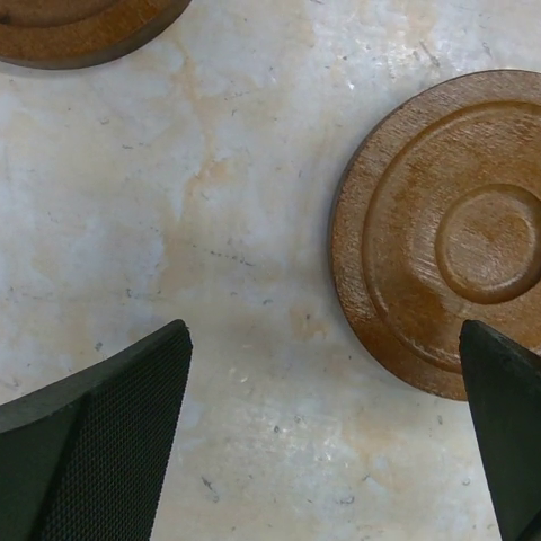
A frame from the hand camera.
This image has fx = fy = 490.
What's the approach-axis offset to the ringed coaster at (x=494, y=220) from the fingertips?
1.4 inches.

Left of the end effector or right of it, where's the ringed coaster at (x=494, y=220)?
Right.

